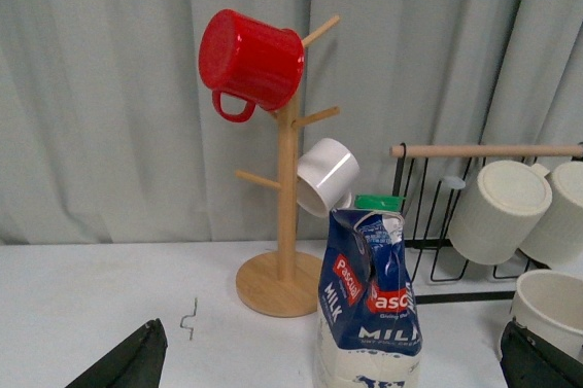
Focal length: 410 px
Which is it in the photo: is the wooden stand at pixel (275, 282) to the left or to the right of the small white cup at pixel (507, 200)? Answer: left
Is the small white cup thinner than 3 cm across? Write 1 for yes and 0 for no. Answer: 0
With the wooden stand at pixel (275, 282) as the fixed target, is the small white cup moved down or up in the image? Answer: down
